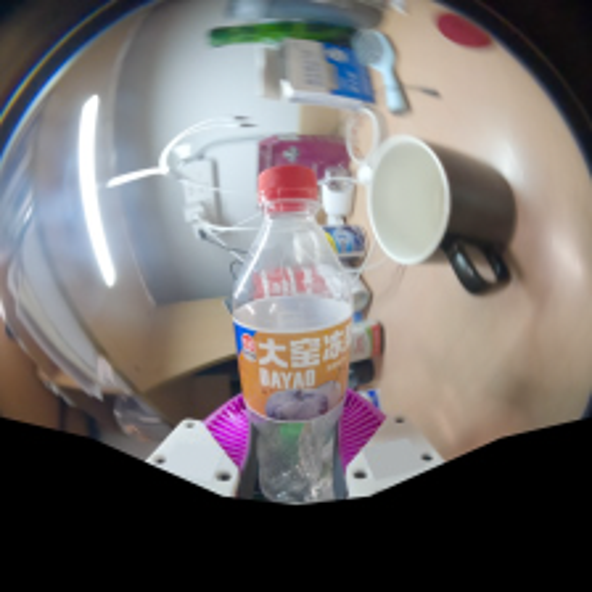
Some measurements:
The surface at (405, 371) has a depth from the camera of 28.9 centimeters.
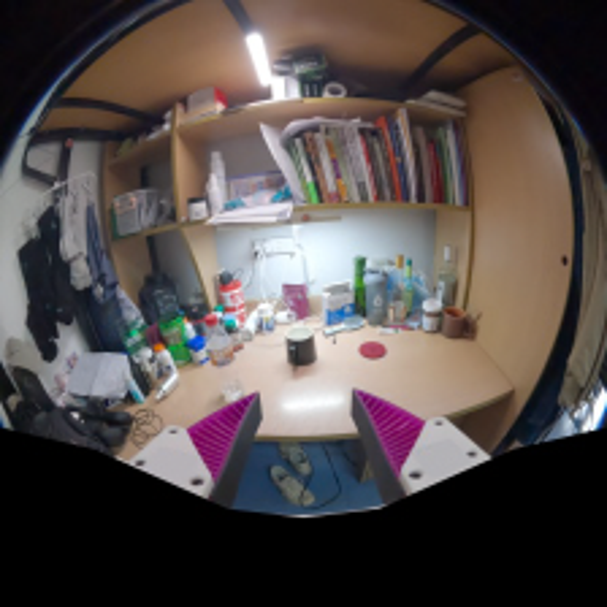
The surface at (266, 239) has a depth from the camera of 107.9 centimeters.
